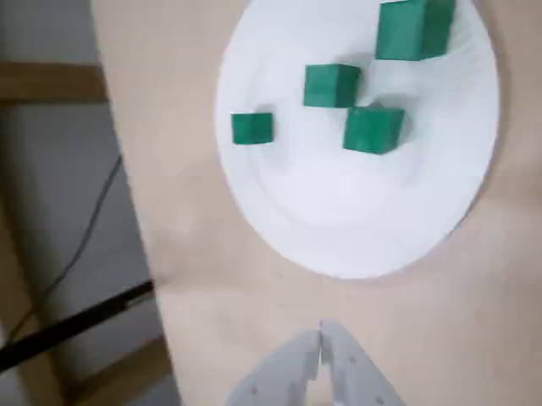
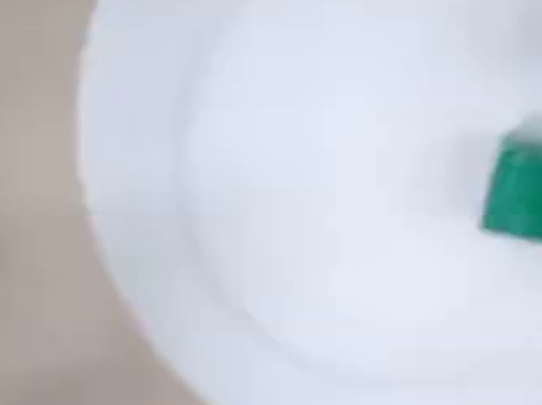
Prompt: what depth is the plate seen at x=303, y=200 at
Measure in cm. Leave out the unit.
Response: 17.9

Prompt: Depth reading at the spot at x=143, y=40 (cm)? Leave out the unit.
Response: 18.0

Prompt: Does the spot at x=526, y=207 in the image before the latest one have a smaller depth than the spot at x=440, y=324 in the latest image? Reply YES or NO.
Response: YES

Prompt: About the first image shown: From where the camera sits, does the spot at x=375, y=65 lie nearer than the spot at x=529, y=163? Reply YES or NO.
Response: NO

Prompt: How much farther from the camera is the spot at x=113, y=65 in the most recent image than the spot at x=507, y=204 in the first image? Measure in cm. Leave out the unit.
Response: 5.2

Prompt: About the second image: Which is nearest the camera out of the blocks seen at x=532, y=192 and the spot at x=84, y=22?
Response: blocks seen at x=532, y=192

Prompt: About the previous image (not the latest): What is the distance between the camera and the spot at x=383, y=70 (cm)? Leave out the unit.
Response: 14.6

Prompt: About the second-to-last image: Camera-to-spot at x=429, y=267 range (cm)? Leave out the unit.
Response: 15.9

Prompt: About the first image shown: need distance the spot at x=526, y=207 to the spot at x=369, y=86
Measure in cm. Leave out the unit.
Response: 9.1

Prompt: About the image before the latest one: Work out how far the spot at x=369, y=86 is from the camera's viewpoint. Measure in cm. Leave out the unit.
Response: 15.2

